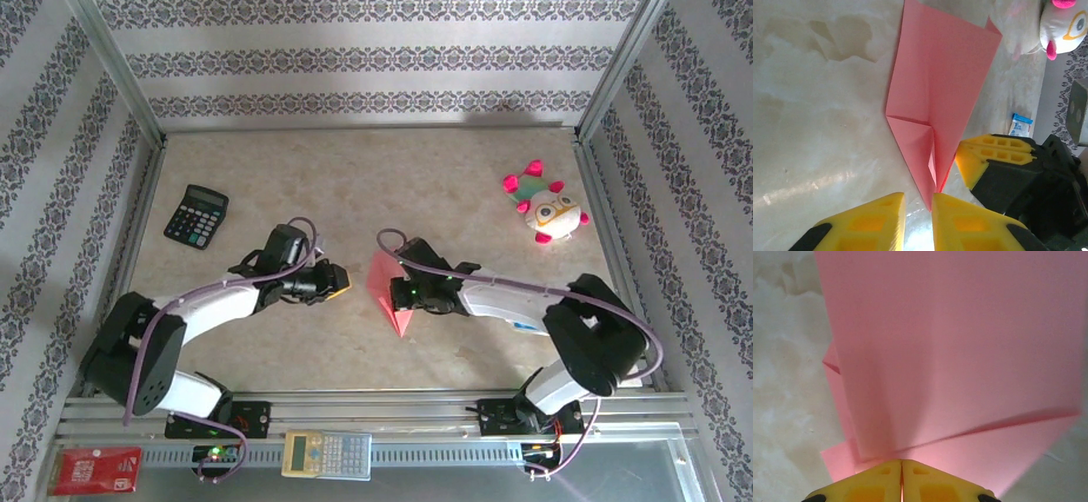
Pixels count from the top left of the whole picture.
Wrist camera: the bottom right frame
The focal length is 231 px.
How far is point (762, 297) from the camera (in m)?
0.154
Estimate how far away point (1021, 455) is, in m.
0.106
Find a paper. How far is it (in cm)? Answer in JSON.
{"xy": [948, 347], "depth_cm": 11.6}
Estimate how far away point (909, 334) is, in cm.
12.2
